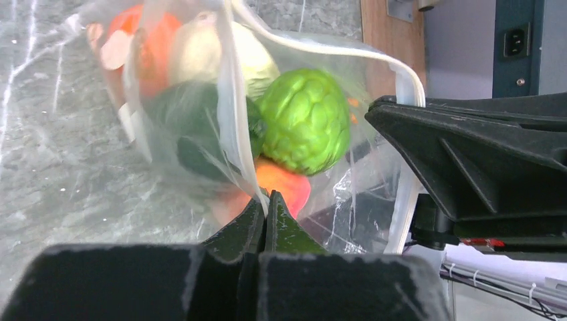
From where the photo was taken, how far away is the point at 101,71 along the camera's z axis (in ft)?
0.882

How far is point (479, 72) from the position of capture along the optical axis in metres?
0.634

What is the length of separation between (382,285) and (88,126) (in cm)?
30.4

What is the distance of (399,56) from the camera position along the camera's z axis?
1.923ft

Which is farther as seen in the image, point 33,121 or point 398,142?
point 33,121

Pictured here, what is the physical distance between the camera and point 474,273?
709 mm

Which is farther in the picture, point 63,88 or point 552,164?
point 63,88

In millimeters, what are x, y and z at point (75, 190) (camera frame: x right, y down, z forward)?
(-188, 25, 260)

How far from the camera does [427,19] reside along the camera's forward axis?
0.654 meters

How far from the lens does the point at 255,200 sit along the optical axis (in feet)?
0.405

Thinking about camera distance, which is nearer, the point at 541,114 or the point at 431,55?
the point at 541,114

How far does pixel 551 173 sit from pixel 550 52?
23.8cm

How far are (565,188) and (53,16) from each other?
0.368 meters

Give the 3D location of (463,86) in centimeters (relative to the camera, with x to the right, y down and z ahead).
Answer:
(41.9, -17.5, 66.2)

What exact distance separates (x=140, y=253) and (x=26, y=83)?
292 millimetres

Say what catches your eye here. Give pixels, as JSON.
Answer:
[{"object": "lettuce", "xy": [306, 120]}]

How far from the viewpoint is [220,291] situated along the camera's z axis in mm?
46

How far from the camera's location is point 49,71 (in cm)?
24.6
